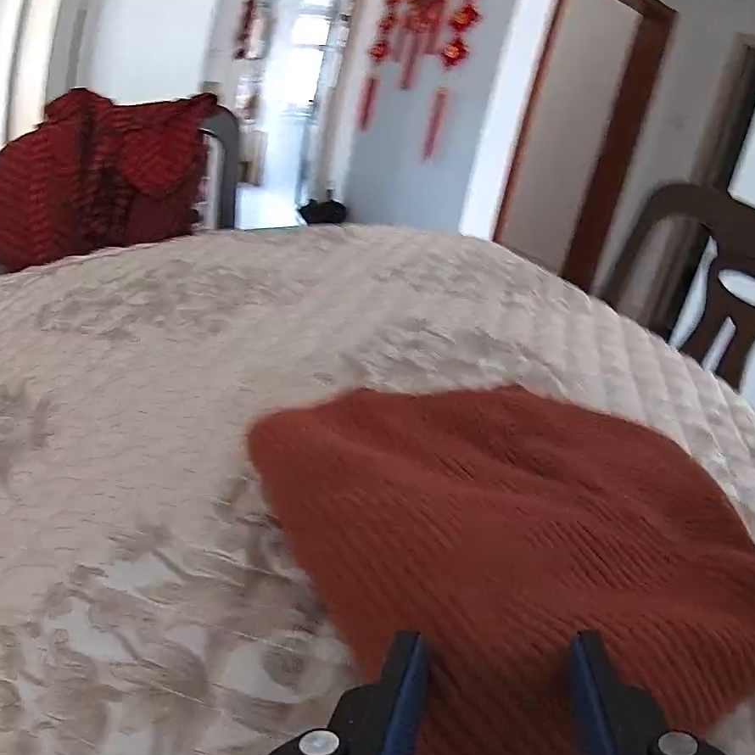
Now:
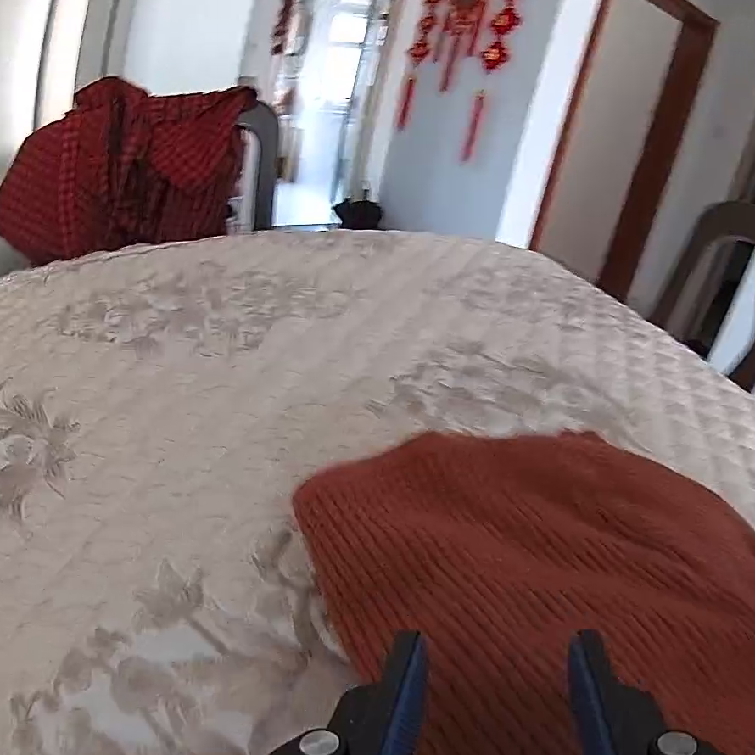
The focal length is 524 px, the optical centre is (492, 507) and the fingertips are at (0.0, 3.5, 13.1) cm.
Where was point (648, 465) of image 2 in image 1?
[567, 410]
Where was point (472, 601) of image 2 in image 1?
[410, 523]
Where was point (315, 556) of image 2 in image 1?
[270, 496]
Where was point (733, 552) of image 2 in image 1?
[656, 488]
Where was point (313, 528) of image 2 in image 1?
[268, 474]
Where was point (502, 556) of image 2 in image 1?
[435, 487]
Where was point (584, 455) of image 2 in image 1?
[505, 402]
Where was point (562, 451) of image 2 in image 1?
[482, 401]
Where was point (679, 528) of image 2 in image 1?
[596, 465]
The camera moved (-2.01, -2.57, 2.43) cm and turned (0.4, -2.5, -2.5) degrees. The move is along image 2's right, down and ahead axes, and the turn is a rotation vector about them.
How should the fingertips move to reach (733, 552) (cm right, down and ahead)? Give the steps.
In image 1: (656, 488)
Lens distortion: too large to triangulate
Depth by eye ≈ 19.6 cm
Right of the camera ≈ 9.8 cm
Down from the camera ≈ 1.8 cm
From the fingertips = (right, down, depth) − fingertips = (9.8, 1.8, 19.6) − (0.0, 3.5, 13.1) = (9.8, -1.7, 6.5) cm
Would the fingertips close on that exact spot? no
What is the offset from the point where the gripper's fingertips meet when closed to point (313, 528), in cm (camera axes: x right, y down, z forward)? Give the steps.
In image 1: (268, 474)
Lens distortion: too large to triangulate
Depth by eye ≈ 17.7 cm
Right of the camera ≈ -6.3 cm
Down from the camera ≈ 0.7 cm
From the fingertips = (right, down, depth) − fingertips = (-6.3, 0.7, 17.7) − (0.0, 3.5, 13.1) = (-6.3, -2.8, 4.6) cm
Would the fingertips close on that exact spot? no
